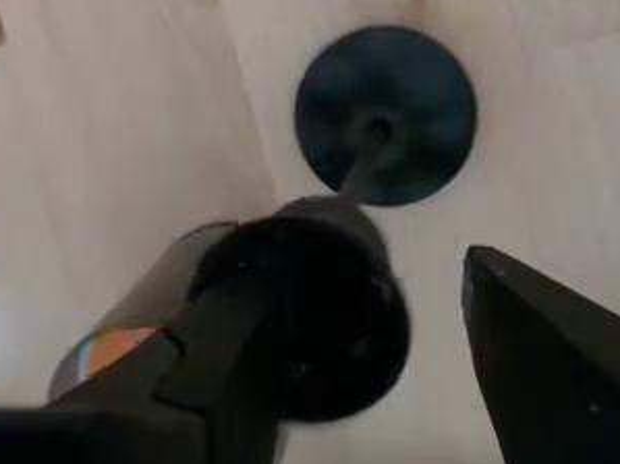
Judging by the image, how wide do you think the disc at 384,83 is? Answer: 6.7 cm
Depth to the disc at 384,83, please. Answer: 24.4 cm
